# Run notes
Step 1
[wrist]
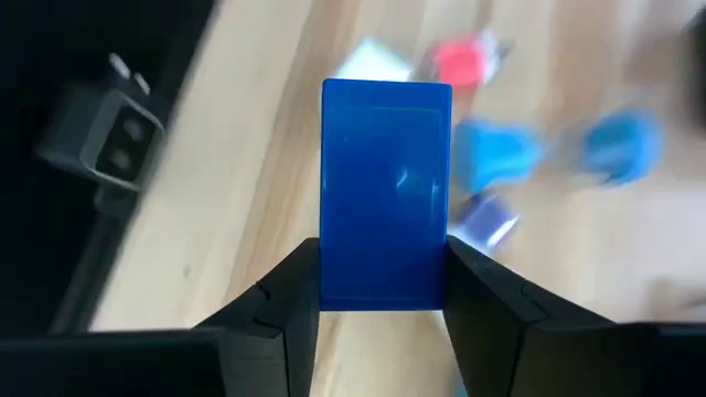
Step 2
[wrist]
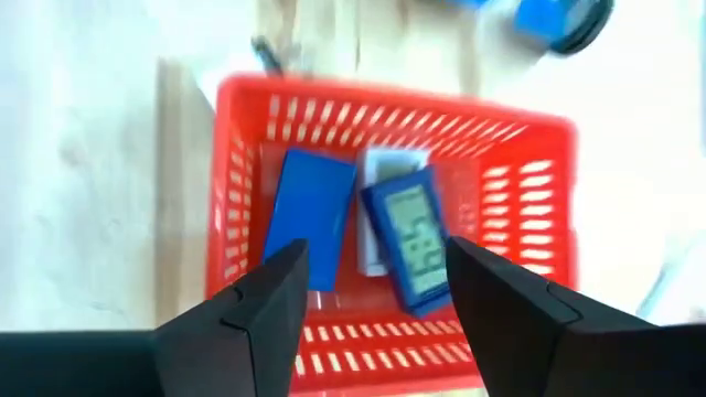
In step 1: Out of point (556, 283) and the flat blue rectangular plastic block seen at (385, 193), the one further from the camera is point (556, 283).
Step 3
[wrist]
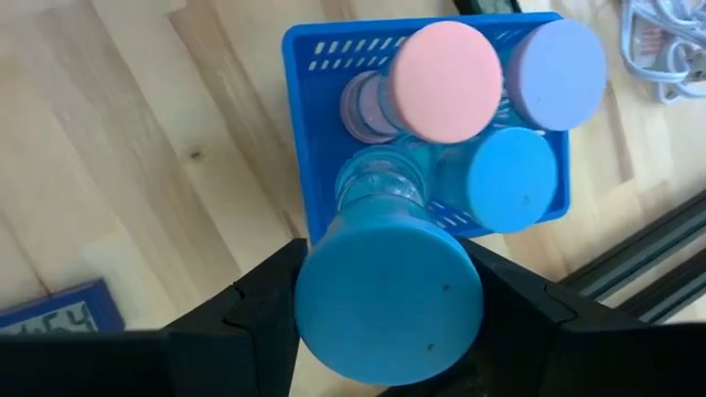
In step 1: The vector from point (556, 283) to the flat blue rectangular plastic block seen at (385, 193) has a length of 6.9 inches.
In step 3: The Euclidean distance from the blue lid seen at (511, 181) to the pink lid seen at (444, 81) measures 1.9 inches.
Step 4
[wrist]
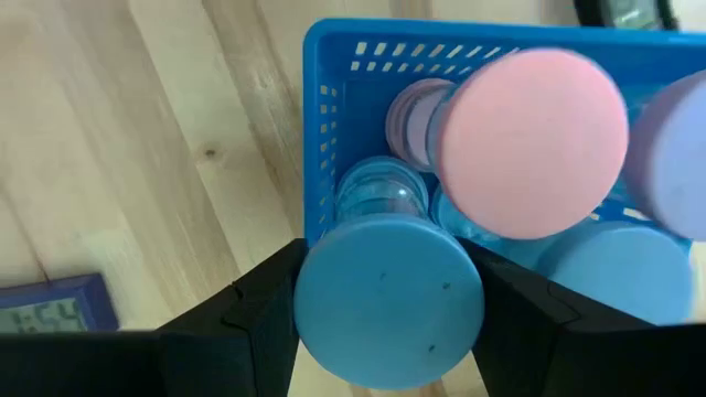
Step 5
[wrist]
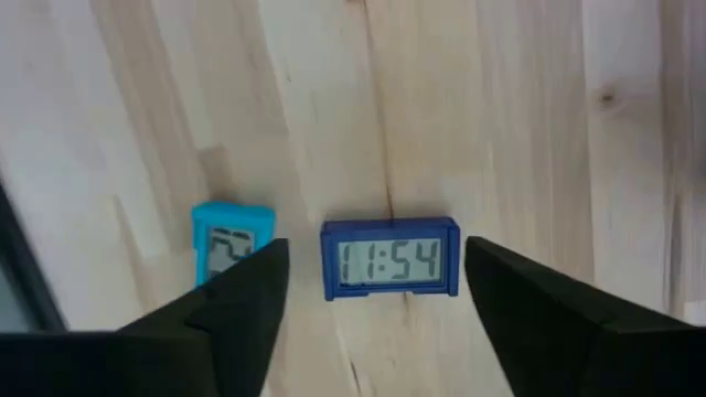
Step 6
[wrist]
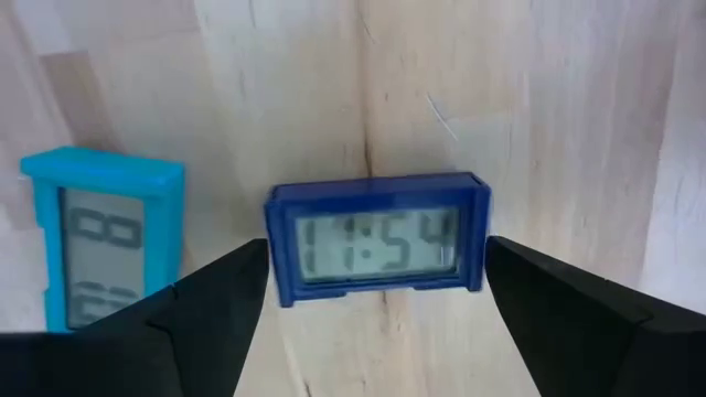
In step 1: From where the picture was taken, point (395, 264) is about 4.0 inches away.
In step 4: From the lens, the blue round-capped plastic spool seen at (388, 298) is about 3.1 inches away.
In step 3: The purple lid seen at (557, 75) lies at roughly 5.6 inches from the camera.
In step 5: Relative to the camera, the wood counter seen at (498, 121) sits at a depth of 6.4 inches.
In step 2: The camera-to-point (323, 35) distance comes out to 7.6 inches.
